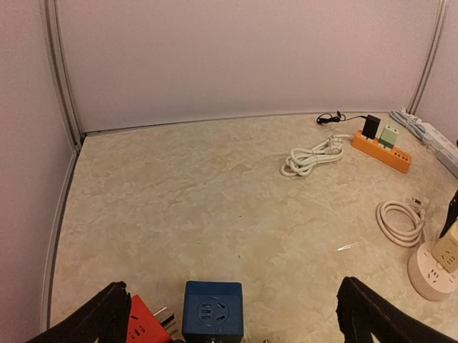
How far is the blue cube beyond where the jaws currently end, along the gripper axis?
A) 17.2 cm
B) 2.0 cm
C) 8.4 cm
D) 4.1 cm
C
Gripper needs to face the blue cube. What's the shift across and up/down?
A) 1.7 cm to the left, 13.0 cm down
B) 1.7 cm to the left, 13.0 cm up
A
